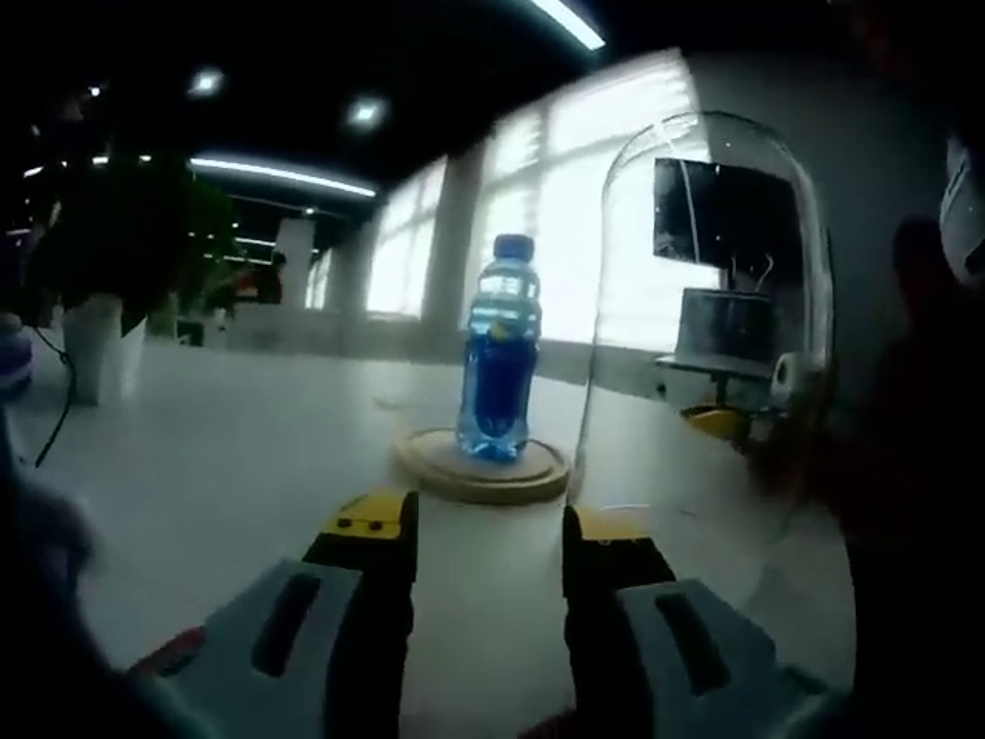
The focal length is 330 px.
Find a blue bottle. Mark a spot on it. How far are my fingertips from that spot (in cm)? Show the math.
Where the fingertips would meet: pixel (494, 483), depth: about 12.4 cm
Blue bottle: pixel (504, 316), depth: about 28.1 cm
Ahead = object depth - fingertip depth = 28.1 - 12.4 = 15.7 cm
Right of the fingertips: about 0.5 cm
Down from the fingertips: about -8.6 cm
Distance = sqrt(ahead^2 + right^2 + down^2) = sqrt(15.7^2 + 0.5^2 + (-8.6)^2) = 17.9 cm
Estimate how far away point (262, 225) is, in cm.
377.7
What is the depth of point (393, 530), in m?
0.08
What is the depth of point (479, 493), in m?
0.23
